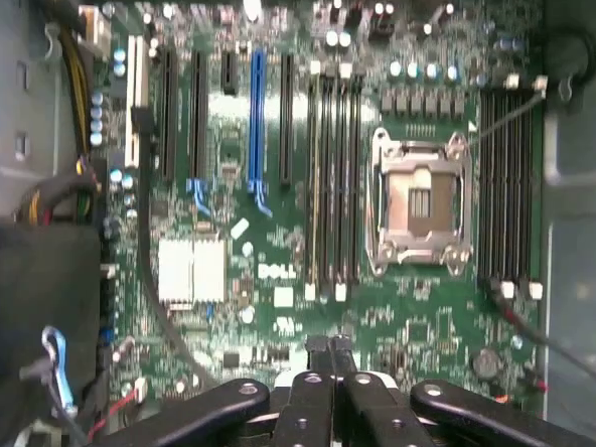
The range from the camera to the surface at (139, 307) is 27.7cm.
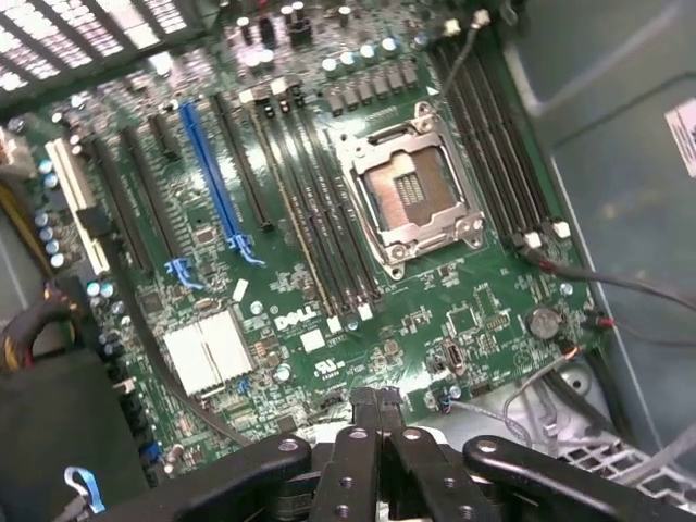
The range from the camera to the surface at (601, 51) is 21.3cm.
